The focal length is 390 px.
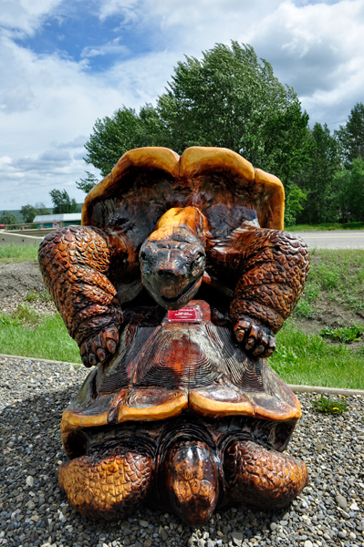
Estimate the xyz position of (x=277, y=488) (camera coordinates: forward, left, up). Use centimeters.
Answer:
(188, -46, -104)

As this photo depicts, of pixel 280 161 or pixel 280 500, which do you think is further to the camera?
pixel 280 161

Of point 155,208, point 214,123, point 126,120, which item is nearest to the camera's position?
point 155,208

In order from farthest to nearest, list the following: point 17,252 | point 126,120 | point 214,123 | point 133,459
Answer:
point 126,120
point 214,123
point 17,252
point 133,459

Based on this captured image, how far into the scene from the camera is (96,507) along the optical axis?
183 cm

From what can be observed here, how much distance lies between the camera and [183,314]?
7.36 feet

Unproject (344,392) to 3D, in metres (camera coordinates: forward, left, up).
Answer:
(3.71, -1.55, -1.14)

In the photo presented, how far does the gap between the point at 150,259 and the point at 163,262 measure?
0.08 m

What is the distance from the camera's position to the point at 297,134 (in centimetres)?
2098

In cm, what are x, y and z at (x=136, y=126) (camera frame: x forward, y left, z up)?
(3094, 363, 1171)

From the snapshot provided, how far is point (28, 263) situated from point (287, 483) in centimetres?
957

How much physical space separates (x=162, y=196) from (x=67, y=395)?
2425 millimetres

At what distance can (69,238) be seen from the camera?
2.22m

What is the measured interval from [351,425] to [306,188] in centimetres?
4081

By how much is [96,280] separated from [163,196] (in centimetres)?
70

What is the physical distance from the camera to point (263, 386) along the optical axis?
7.27 feet

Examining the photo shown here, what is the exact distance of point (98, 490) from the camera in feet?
6.03

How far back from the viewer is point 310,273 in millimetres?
7637

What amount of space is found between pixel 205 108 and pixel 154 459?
2079 cm

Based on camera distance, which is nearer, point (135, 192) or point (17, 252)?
point (135, 192)

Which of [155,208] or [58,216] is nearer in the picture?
[155,208]

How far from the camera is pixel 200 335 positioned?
215 centimetres

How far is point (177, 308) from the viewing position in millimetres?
1853
